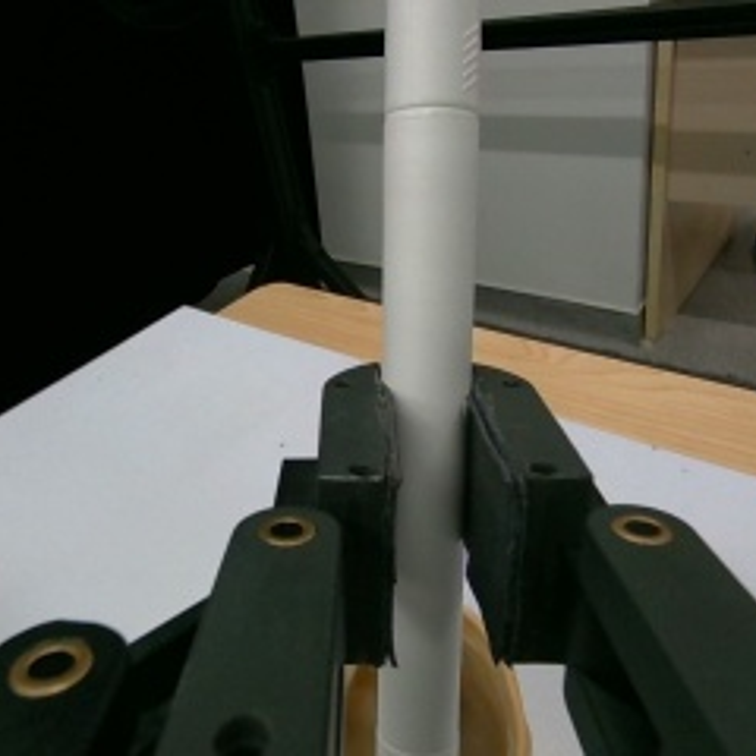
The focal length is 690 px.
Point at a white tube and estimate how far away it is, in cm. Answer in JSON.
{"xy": [433, 45], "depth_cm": 8.5}
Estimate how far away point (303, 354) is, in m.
0.496
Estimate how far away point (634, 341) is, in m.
1.494
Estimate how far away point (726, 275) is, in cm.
166.5
